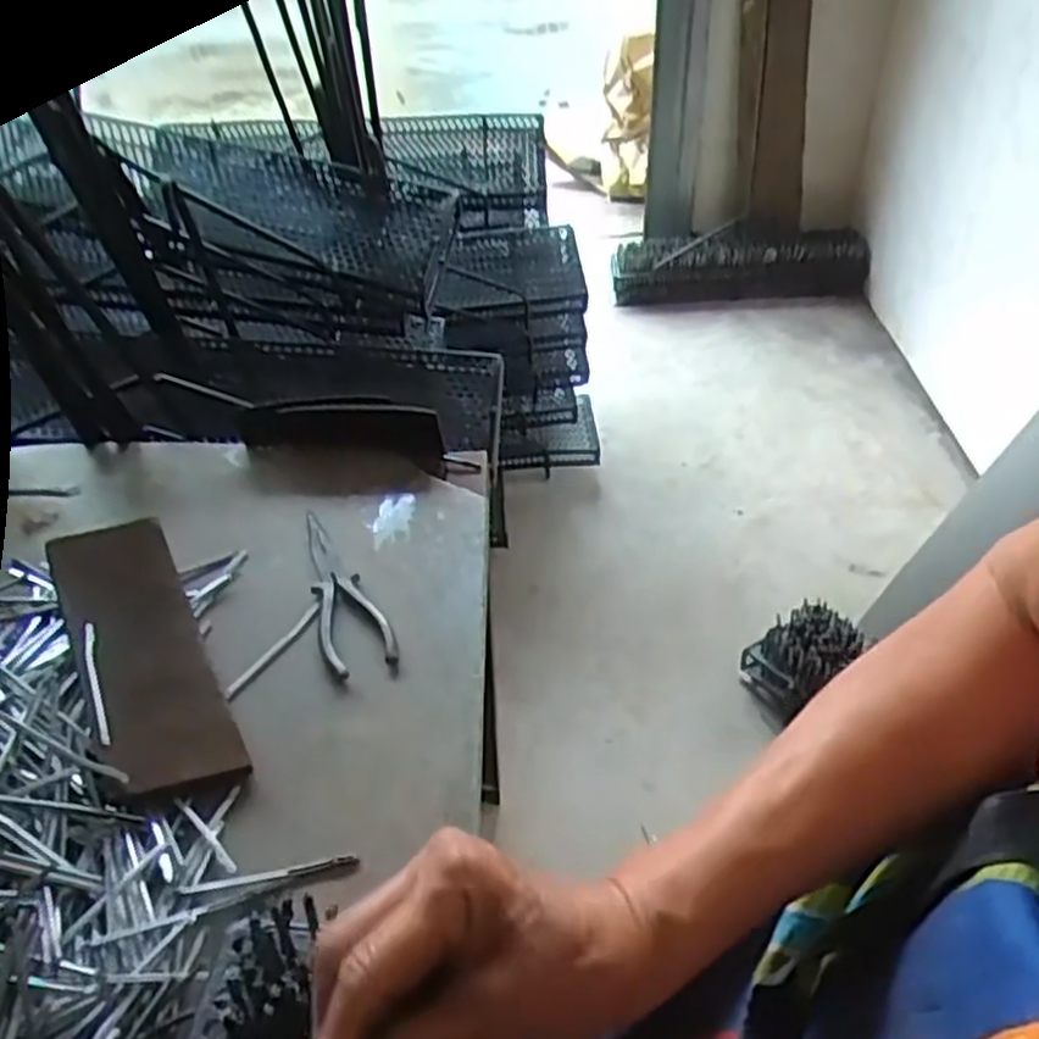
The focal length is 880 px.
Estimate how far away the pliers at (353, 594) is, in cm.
67.8
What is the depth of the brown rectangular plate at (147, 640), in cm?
61.9
